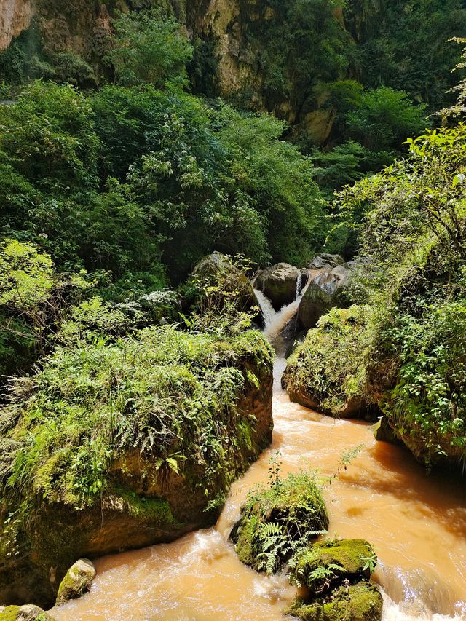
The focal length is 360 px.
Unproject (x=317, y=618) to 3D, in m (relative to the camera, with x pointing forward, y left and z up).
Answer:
(2.85, -0.67, -2.44)

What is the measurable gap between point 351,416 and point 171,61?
50.5 feet

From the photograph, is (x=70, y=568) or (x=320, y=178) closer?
(x=70, y=568)

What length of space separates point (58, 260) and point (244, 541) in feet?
25.5

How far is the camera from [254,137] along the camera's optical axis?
625 inches

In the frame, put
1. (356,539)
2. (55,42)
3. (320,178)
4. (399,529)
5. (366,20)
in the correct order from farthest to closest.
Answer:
(366,20) > (320,178) > (55,42) > (399,529) > (356,539)

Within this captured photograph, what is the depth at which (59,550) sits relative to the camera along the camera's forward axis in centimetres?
366

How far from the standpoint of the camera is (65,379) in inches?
186

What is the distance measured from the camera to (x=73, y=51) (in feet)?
49.6

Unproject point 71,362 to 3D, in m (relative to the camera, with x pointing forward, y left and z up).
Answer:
(5.12, 2.30, -0.75)

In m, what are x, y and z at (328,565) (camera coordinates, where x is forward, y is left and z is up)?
(3.04, -0.81, -2.15)

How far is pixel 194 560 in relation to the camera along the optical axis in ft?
12.3

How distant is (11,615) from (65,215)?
27.8 feet

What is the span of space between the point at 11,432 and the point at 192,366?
2.44 metres

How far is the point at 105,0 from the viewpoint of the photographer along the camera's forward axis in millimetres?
15969

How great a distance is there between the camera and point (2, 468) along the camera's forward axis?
4.07 meters

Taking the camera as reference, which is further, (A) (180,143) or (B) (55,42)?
(B) (55,42)

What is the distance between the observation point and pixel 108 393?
4512 millimetres

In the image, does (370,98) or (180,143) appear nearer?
(180,143)

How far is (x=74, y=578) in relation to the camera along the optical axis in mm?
3379

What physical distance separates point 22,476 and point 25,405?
1.18 m

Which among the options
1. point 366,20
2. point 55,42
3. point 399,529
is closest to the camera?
point 399,529

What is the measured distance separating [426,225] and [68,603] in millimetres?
6228
